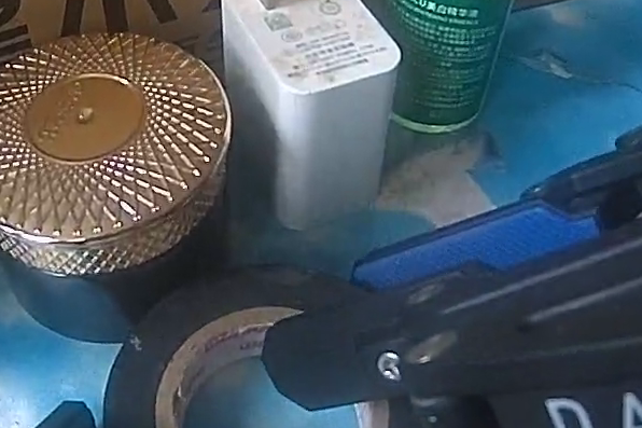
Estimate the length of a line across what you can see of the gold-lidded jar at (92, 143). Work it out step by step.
Actual size ≈ 6.2 cm
Endpoints: (38, 45), (172, 288)
Size in the image = √((172 − 38)² + (288 − 45)²) = 277 px
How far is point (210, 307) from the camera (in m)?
0.169
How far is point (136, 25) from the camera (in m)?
0.195
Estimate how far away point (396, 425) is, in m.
0.154
